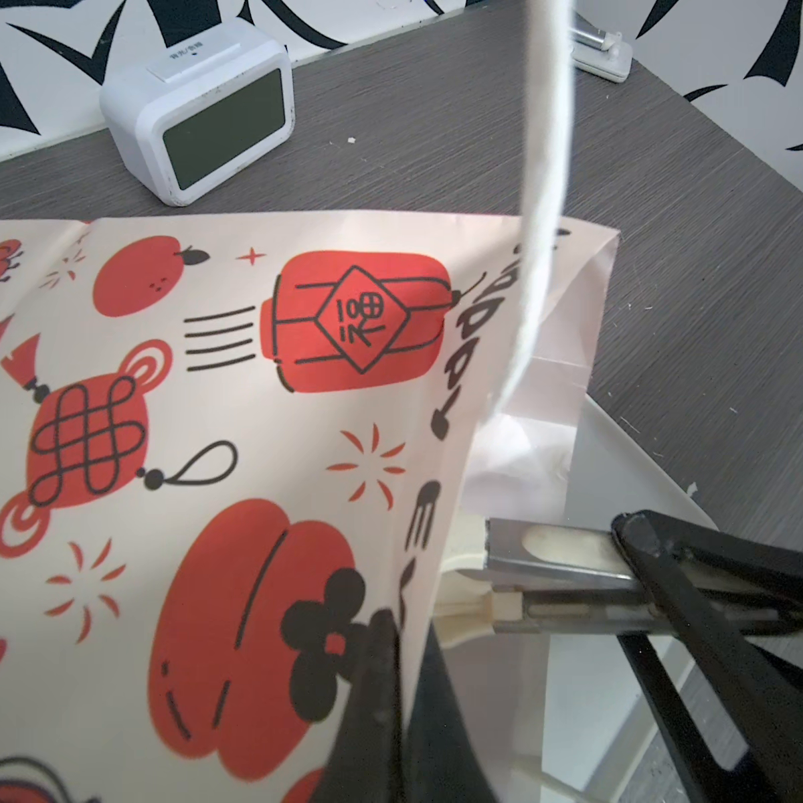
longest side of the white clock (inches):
6
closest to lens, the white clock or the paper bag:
paper bag
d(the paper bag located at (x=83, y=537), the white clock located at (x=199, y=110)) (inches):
11
